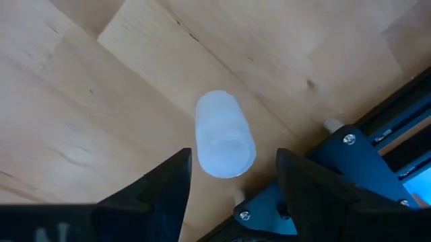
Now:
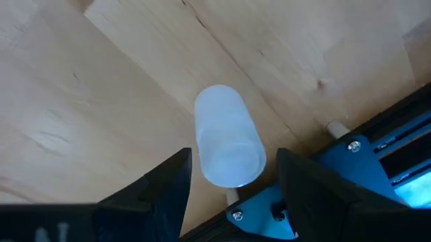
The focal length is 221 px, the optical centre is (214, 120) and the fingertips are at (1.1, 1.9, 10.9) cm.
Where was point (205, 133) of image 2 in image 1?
[203, 131]
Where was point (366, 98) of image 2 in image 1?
[358, 94]
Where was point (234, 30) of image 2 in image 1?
[224, 41]
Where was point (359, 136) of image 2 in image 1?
[353, 129]
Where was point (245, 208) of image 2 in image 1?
[251, 207]
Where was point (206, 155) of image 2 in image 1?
[202, 149]
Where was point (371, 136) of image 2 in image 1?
[366, 129]
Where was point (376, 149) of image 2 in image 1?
[373, 142]
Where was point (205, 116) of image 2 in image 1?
[202, 117]
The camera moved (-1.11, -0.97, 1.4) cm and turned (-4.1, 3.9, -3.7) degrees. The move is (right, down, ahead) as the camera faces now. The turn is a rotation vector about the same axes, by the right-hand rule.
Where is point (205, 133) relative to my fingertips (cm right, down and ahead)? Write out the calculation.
Same point in image 1: (203, 131)
Lens distortion: small
Corrected for the turn = (203, 131) rotated by (4.1, -3.9, 3.7) degrees = (188, 114)
Parallax in y = 114 - 133 = -19 px
Pixels from centre = 114 - 120 = -6 px
Depth = (focal length * move down - pixels from centre * move ahead) / parallax = (221 * (-0.97) - (-6) * 1.4) / (-19) = (-214.37 - (-8.4)) / (-19) = -205.97 / (-19) = 10.8 cm
Right of the camera = (x - centre x) * depth / focal length = (205 - 214) * 10.8 / 221 = -0.4 cm
Down from the camera = (y - centre y) * depth / focal length = (133 - 120) * 10.8 / 221 = 0.6 cm
From the fingertips = (right, down, depth) - fingertips = (-0.4, 0.6, 10.8) - (1.1, 1.9, 10.9) = (-1.5, -1.3, -0.1) cm
If I closed now, would that point be between the fingertips? maybe
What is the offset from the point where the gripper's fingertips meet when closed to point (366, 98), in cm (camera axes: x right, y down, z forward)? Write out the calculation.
Same point in image 1: (358, 94)
Lens distortion: small
Corrected for the turn = (358, 94) rotated by (4.1, -3.9, 3.7) degrees = (340, 88)
Parallax in x = 340 - 366 = -26 px
Pixels from centre = 340 - 214 = 126 px
Depth = (focal length * move right - pixels from centre * move ahead) / parallax = (221 * (-1.11) - 126 * 1.4) / (-26) = (-245.31 - 176.4) / (-26) = -421.71 / (-26) = 16.2 cm
Right of the camera ≈ 11.3 cm
Down from the camera ≈ -1.6 cm
From the fingertips = (right, down, depth) - fingertips = (11.3, -1.6, 16.2) - (1.1, 1.9, 10.9) = (10.2, -3.5, 5.3) cm
If I closed now, would that point be between the fingertips? no
